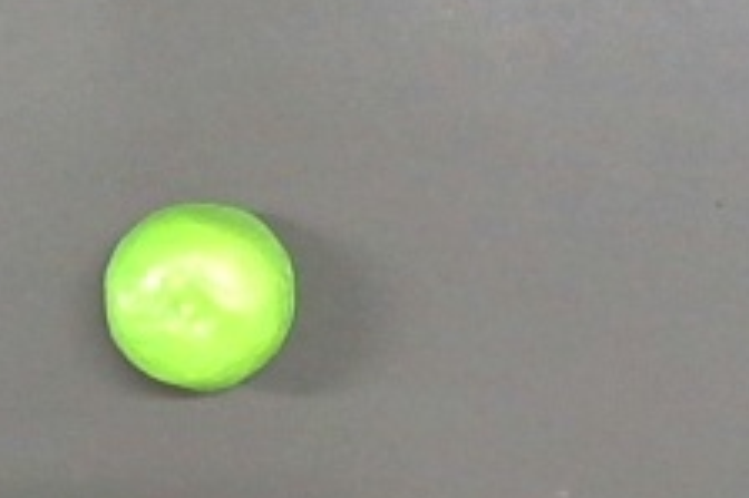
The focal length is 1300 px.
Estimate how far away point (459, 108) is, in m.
0.56
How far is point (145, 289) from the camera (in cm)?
50.6
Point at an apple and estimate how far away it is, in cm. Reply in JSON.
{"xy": [198, 299], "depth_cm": 50.5}
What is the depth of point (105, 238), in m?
0.57
